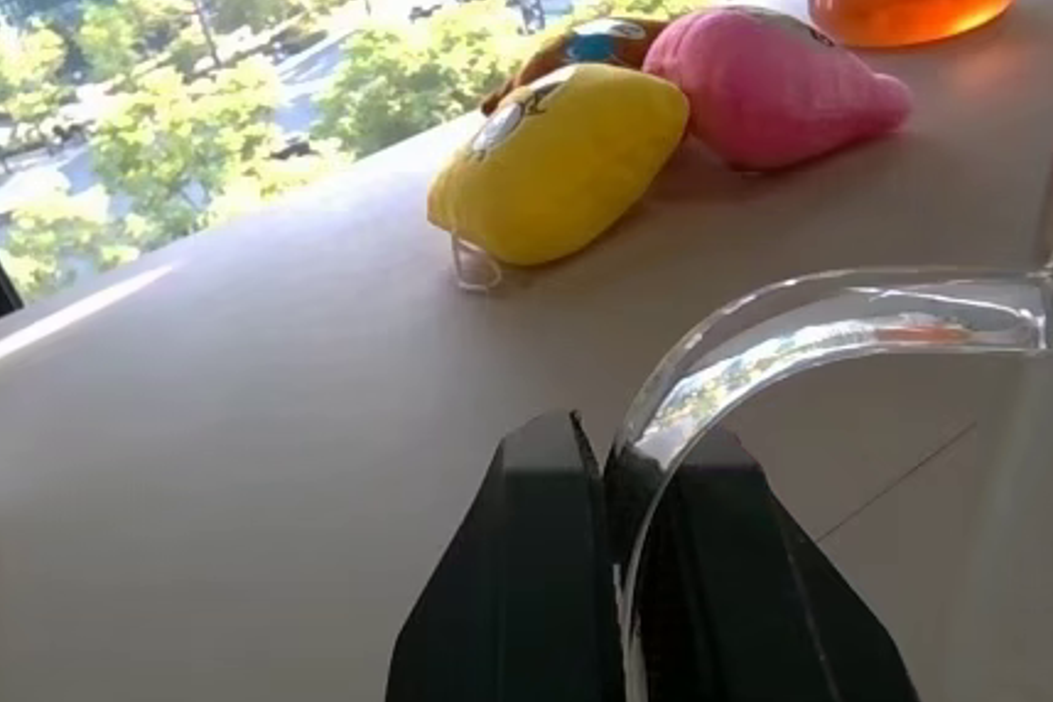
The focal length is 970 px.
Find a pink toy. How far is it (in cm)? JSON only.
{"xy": [781, 96], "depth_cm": 34.0}
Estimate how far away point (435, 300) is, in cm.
34.8
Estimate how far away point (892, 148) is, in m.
0.359
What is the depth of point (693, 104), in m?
0.349
